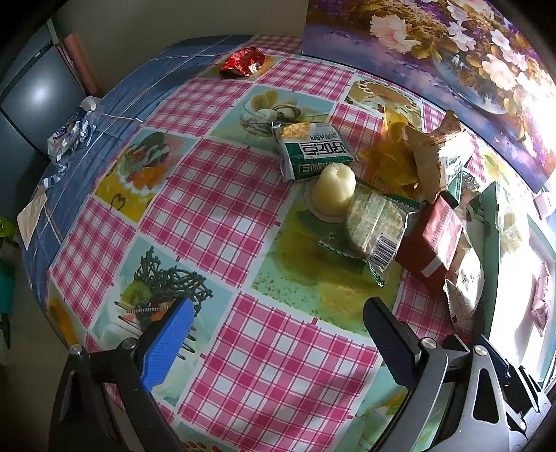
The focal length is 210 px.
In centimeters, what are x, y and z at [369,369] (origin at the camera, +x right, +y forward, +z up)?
(7.3, 13.3, -10.3)

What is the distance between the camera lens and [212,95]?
0.804 feet

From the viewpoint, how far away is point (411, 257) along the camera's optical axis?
15.0 cm

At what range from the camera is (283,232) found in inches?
6.83

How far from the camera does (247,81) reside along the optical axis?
251mm

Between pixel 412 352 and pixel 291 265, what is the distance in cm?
11.4

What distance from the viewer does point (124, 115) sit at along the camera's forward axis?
255 millimetres

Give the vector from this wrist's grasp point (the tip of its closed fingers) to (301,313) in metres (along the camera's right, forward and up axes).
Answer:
(0.018, 0.021, -0.021)

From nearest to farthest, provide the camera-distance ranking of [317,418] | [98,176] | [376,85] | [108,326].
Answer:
1. [317,418]
2. [108,326]
3. [98,176]
4. [376,85]

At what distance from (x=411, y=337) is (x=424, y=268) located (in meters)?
0.099

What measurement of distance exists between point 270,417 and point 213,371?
5.8 centimetres

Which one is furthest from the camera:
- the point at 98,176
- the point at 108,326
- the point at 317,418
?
the point at 98,176

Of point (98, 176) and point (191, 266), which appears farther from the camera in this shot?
point (98, 176)

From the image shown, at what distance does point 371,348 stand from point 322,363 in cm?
4.1

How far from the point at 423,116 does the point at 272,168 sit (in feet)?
0.830

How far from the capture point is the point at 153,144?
21.8 cm

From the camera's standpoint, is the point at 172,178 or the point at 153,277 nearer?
the point at 153,277

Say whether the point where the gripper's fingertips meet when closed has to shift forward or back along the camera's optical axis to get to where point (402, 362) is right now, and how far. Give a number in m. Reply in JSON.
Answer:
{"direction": "back", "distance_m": 0.066}

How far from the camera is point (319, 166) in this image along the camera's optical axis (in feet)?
0.559

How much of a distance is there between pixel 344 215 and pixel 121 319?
226mm

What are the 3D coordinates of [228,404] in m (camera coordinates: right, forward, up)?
(-0.038, 0.125, -0.128)

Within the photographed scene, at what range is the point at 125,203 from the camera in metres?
0.191

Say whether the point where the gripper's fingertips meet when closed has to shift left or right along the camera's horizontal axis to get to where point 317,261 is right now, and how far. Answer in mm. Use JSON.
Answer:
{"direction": "right", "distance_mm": 31}

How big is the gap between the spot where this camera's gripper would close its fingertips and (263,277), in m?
0.033

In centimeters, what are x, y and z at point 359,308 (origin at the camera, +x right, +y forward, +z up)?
(6.4, 15.1, -5.4)

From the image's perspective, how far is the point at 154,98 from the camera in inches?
10.25

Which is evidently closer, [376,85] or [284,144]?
[284,144]
